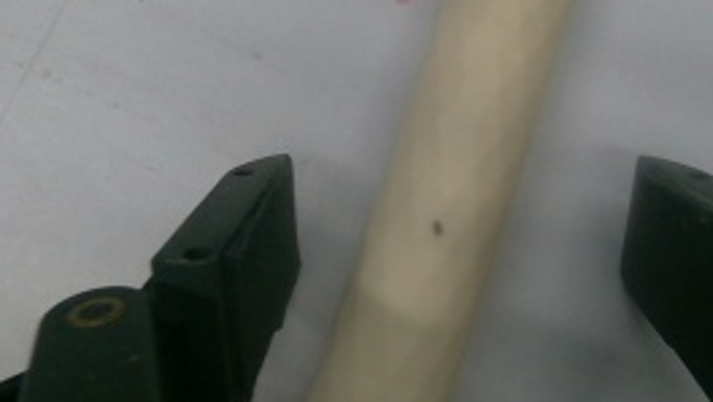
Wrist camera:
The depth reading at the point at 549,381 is 100 mm.
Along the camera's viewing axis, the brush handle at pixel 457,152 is 94 mm out.
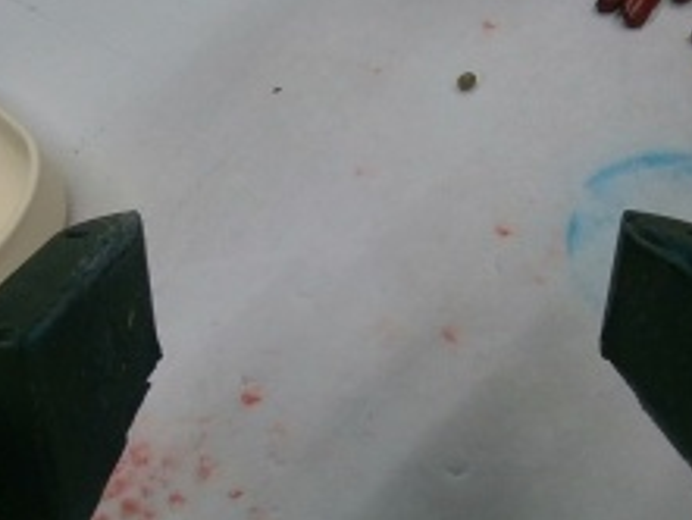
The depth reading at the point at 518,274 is 151 mm.
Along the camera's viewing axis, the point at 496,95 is 182 mm out.
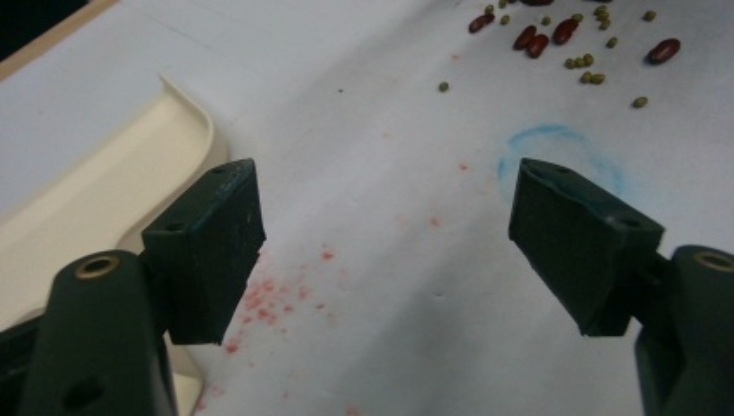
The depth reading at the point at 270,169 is 187 mm.
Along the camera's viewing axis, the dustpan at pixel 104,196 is 203 mm out.
